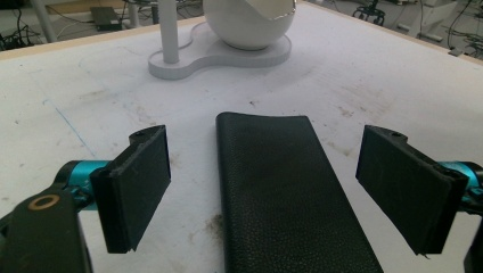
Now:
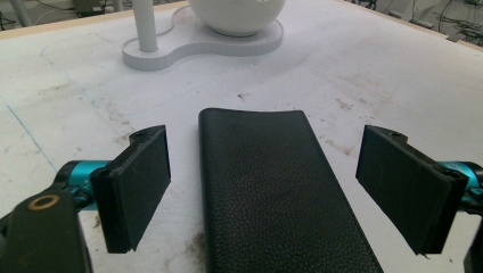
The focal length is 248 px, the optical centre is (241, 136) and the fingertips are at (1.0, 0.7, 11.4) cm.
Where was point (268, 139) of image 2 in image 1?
[276, 139]
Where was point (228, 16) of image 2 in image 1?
[241, 32]
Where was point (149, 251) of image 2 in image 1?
[176, 227]
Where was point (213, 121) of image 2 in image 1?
[228, 123]
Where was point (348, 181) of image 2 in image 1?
[348, 180]
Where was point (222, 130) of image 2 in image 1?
[237, 131]
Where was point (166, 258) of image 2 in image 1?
[190, 233]
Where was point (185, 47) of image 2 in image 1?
[202, 59]
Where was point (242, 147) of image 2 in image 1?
[253, 145]
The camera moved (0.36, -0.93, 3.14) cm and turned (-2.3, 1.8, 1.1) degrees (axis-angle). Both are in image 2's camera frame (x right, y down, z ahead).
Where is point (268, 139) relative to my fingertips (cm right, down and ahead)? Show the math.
Match in image 1: (276, 139)
Lens distortion: small
Corrected for the turn = (276, 139) rotated by (2.3, -1.8, -1.1) degrees = (268, 128)
Shift in y = 128 - 139 = -11 px
Pixels from centre = 128 - 136 = -8 px
Depth = (focal length * move down - pixels from centre * move ahead) / shift = (248 * (-0.93) - (-8) * 3.14) / (-11) = (-230.64 - (-25.12)) / (-11) = -205.52 / (-11) = 18.7 cm
Right of the camera = (x - centre x) * depth / focal length = (268 - 241) * 18.7 / 248 = 2.0 cm
Down from the camera = (y - centre y) * depth / focal length = (139 - 136) * 18.7 / 248 = 0.2 cm
From the fingertips = (right, down, depth) - fingertips = (2.0, 0.2, 18.7) - (1.0, 0.7, 11.4) = (1.0, -0.5, 7.3) cm
Between the fingers? no
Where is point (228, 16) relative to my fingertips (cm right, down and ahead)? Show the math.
Match in image 1: (241, 32)
Lens distortion: small
Corrected for the turn = (241, 32) rotated by (2.3, -1.8, -1.1) degrees = (231, 20)
Shift in y = 20 - 16 = 4 px, too small to triangulate
Depth by eye ≈ 30.5 cm
Right of the camera = (x - centre x) * depth / focal length = (228 - 241) * 30.5 / 248 = -1.6 cm
Down from the camera = (y - centre y) * depth / focal length = (16 - 136) * 30.5 / 248 = -14.8 cm
From the fingertips = (right, down, depth) - fingertips = (-1.6, -14.8, 30.5) - (1.0, 0.7, 11.4) = (-2.6, -15.5, 19.1) cm
Between the fingers? no
